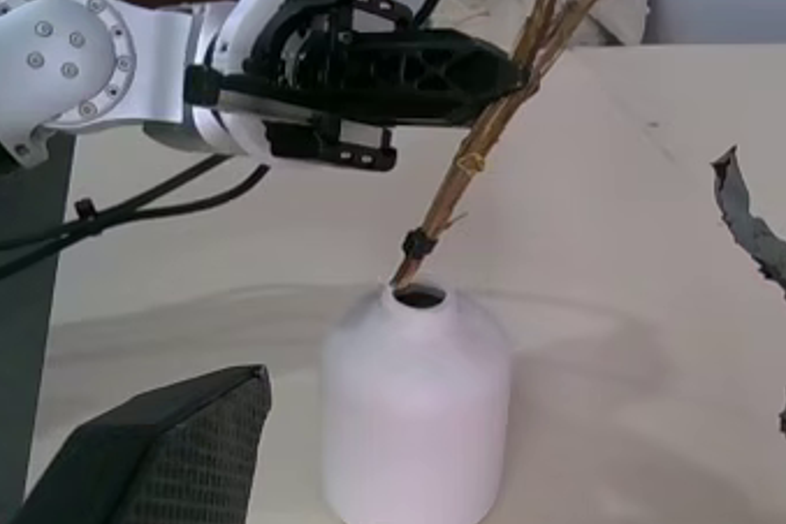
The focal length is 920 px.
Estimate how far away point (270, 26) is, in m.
0.321
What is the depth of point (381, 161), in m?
0.353
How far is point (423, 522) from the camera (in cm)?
35.4
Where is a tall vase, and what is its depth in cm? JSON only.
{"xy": [416, 365], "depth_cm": 32.5}
